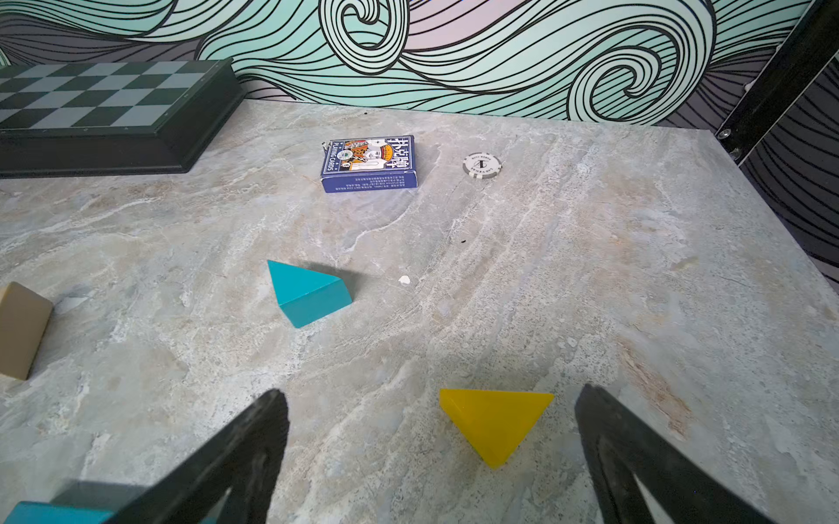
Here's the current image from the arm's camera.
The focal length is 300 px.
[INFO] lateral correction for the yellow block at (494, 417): right
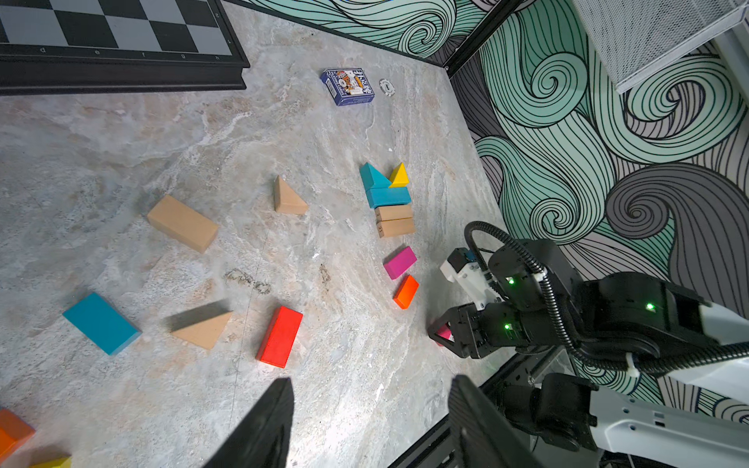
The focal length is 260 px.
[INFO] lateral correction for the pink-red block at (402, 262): right
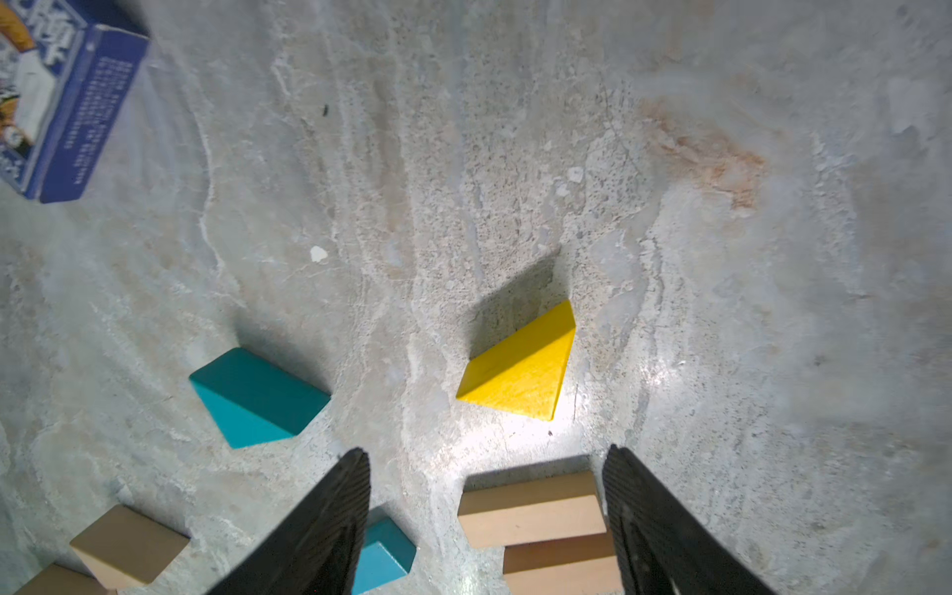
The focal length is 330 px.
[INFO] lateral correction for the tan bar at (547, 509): right
